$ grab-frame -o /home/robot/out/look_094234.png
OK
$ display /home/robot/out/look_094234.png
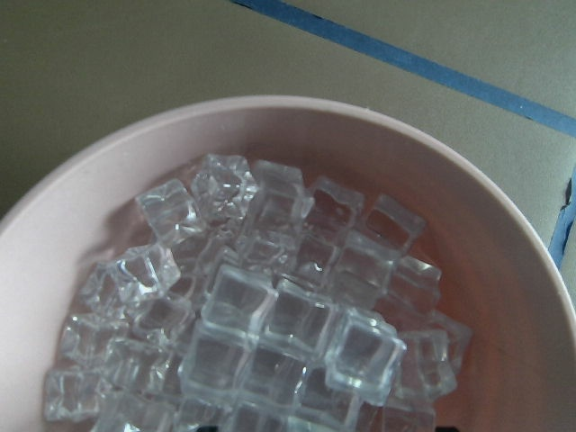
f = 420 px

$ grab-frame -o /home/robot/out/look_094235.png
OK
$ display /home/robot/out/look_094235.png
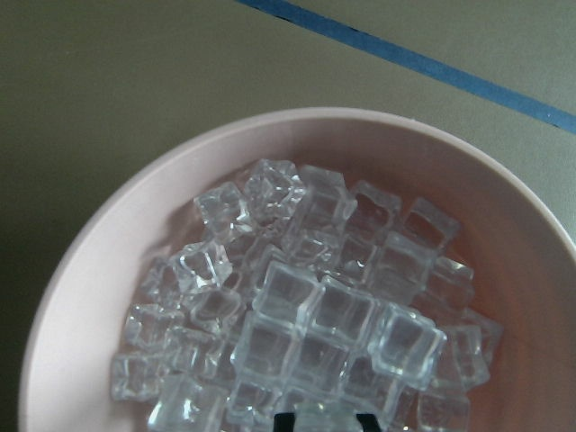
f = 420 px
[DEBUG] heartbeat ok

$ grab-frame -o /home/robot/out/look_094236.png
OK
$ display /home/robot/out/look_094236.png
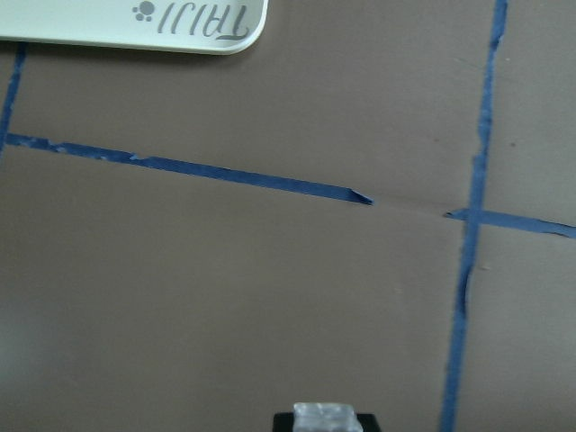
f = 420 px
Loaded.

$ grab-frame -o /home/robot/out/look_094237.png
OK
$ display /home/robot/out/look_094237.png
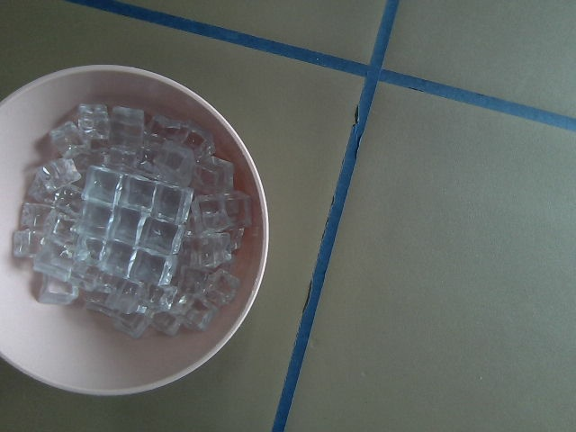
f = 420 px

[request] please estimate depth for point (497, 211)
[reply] Close to 341 millimeters.
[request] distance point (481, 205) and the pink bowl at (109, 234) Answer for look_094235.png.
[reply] 140 millimeters
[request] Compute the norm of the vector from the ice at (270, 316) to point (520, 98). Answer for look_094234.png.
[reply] About 184 millimeters.
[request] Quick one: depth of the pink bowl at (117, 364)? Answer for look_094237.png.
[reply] Somewhere near 288 millimeters.
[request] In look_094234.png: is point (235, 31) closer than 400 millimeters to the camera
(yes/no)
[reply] yes
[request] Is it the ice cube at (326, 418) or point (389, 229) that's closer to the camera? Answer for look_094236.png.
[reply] Going with the ice cube at (326, 418).
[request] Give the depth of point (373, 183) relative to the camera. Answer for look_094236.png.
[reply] 318 millimeters from the camera.
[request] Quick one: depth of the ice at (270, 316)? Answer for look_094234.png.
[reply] It's roughly 163 millimeters from the lens.
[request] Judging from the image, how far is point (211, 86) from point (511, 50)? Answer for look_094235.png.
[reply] Just about 174 millimeters.
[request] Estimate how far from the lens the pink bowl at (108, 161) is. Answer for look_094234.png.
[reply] Depth: 125 millimeters.
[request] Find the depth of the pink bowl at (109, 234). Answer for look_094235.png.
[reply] The pink bowl at (109, 234) sits about 144 millimeters away.
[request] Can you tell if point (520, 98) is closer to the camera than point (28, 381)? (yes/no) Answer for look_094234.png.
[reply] no
